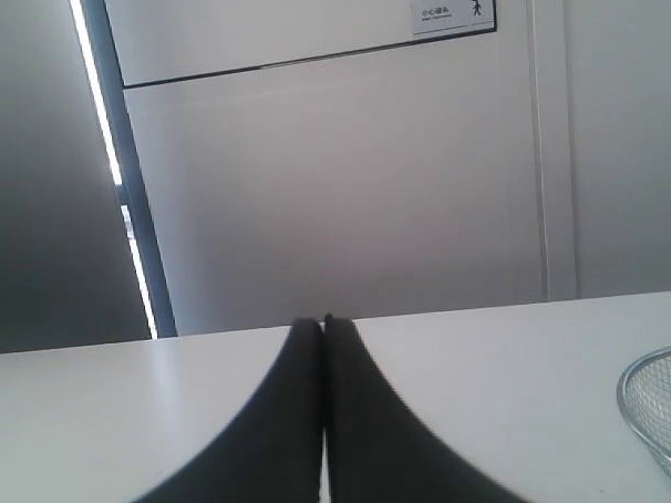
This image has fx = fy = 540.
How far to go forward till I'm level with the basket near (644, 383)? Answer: About 0.251 m, forward only.
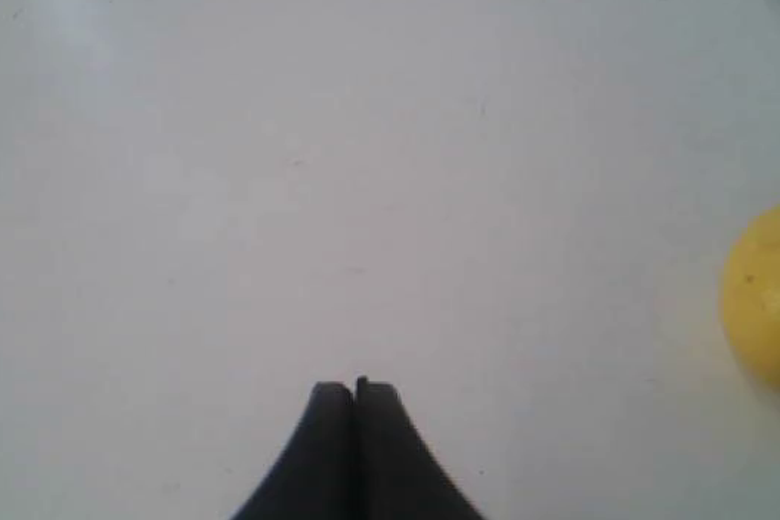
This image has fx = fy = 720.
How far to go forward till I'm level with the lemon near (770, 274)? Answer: About 0.082 m, forward only.
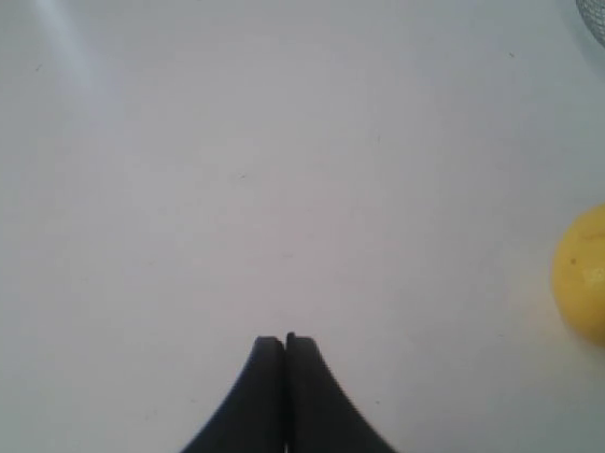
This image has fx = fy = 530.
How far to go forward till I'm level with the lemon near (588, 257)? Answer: About 0.082 m, forward only.
